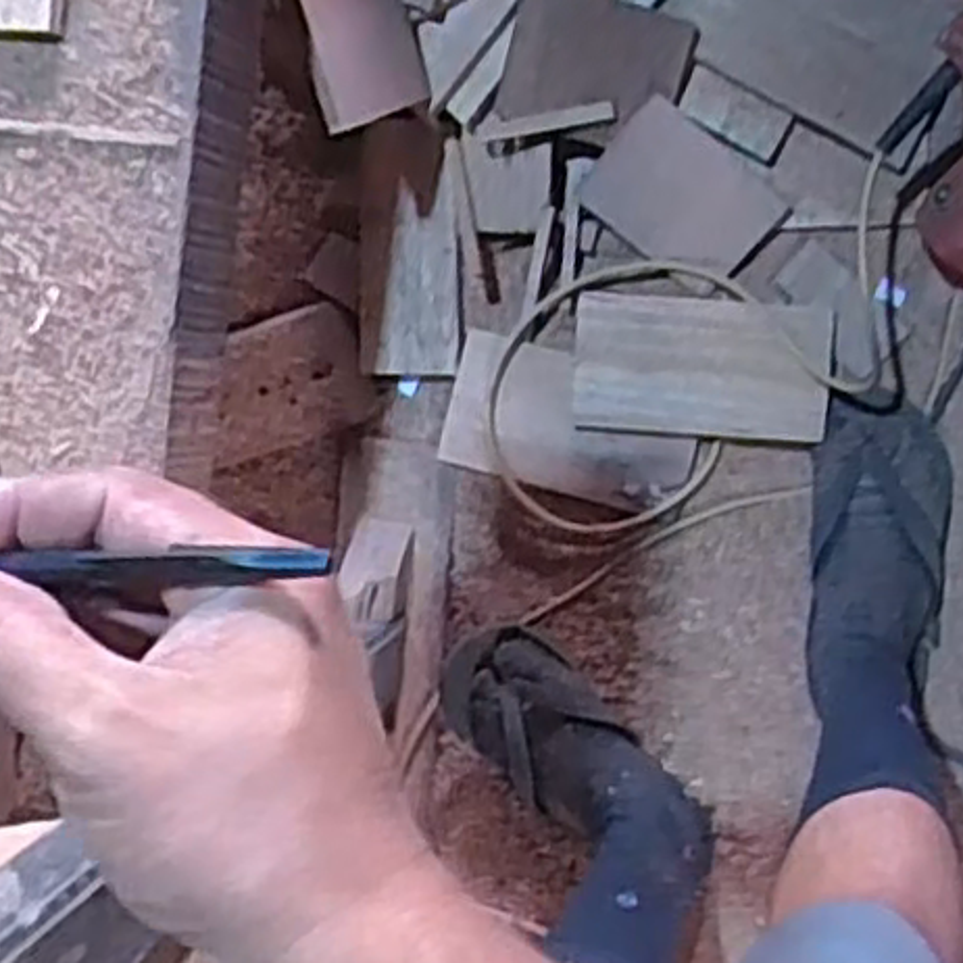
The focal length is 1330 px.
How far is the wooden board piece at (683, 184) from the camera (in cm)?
103.5
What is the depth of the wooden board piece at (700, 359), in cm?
106.4
